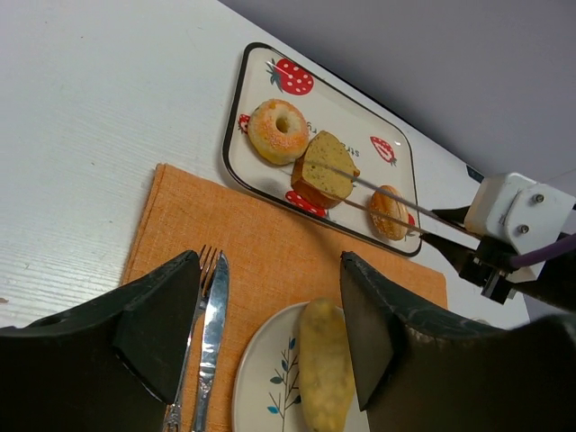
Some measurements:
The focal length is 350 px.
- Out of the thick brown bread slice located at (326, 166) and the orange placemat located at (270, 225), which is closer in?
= orange placemat
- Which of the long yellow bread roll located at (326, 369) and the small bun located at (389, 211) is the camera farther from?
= small bun
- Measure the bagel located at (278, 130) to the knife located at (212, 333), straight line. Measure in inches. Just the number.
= 10.0
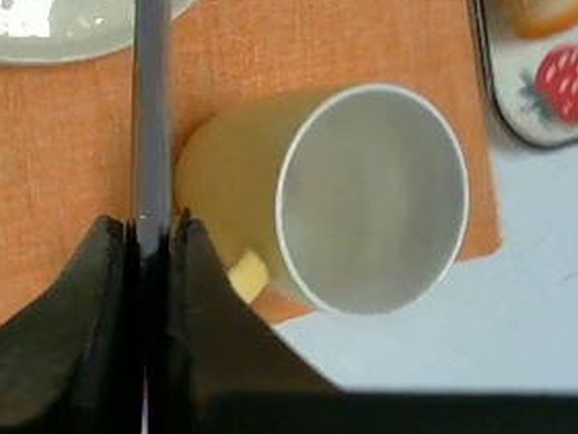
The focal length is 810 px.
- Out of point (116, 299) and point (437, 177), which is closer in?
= point (116, 299)
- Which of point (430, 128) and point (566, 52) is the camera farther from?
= point (566, 52)
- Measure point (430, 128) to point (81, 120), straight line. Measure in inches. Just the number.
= 5.4
